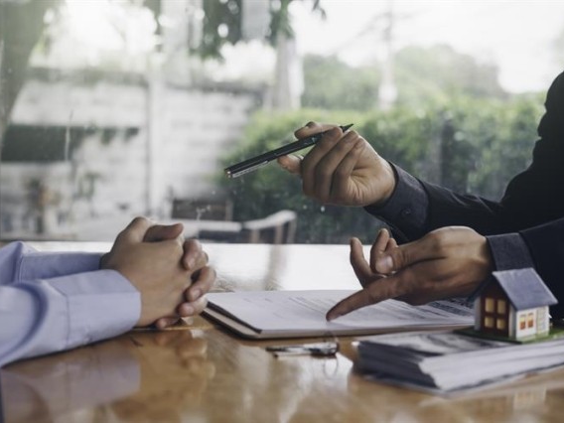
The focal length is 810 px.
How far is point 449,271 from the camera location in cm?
102

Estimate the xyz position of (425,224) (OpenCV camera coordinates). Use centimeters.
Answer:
(27, 3, 154)

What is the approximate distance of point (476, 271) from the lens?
104 centimetres

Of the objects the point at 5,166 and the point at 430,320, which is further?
the point at 5,166

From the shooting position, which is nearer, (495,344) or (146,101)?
(495,344)

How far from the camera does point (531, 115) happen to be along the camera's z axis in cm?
439

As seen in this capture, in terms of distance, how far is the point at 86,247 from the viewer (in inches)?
83.0

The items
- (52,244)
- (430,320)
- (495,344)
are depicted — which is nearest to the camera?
(495,344)

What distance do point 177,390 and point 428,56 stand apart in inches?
151

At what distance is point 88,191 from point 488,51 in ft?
7.45

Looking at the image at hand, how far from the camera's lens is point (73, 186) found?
378 cm

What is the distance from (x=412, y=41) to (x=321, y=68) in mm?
545

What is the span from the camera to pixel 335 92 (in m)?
4.19

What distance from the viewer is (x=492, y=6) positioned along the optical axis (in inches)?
173

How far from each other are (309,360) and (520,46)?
12.9 ft

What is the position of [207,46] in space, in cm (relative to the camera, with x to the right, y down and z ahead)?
(-37, -82, 399)

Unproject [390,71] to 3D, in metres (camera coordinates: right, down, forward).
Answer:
(0.58, -0.75, 4.31)

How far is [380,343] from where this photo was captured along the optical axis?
810mm

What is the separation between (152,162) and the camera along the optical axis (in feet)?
12.9

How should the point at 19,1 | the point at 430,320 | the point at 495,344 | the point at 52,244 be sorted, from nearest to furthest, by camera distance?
the point at 495,344 → the point at 430,320 → the point at 52,244 → the point at 19,1

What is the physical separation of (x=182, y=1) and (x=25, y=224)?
1.29 m

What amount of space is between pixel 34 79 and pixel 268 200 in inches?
49.1
